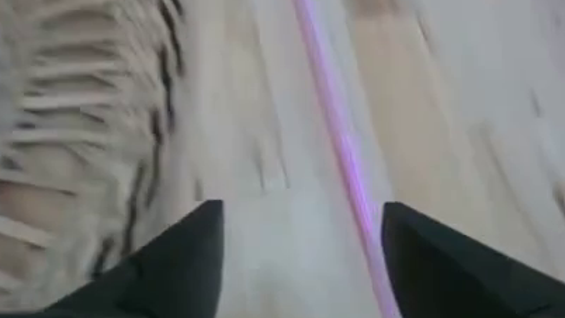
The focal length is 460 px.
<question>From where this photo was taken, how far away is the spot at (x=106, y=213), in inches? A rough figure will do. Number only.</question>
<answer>7</answer>
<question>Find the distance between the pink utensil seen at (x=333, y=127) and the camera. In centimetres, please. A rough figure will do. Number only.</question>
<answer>20</answer>
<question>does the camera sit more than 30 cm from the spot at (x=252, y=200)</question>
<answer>No</answer>
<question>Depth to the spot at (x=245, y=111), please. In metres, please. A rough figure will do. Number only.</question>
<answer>0.19</answer>
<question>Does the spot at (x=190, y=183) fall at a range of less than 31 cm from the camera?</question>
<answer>Yes</answer>
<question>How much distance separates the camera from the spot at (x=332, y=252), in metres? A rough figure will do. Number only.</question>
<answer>0.18</answer>
